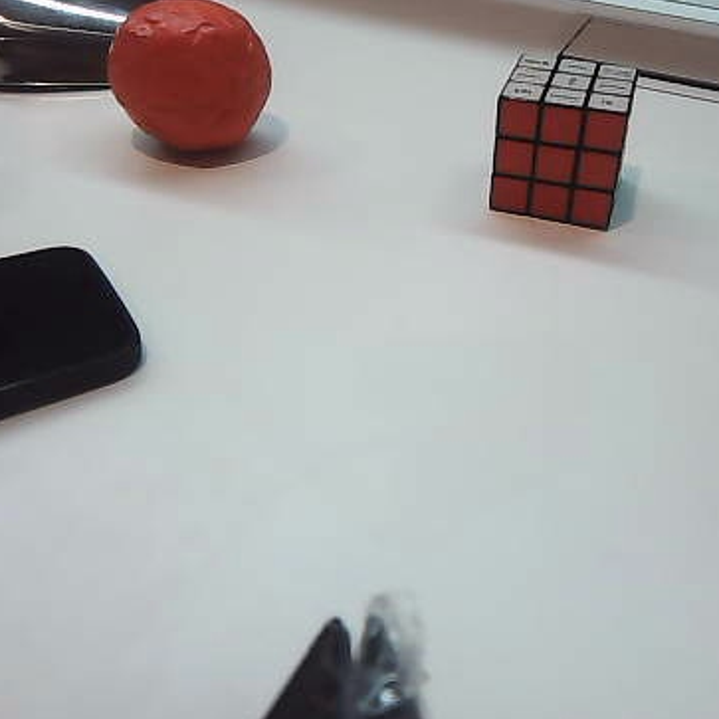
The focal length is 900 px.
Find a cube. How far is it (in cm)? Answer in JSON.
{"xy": [565, 105], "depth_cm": 38.9}
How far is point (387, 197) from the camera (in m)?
0.430
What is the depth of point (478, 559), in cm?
26.0
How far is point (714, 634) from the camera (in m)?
0.245
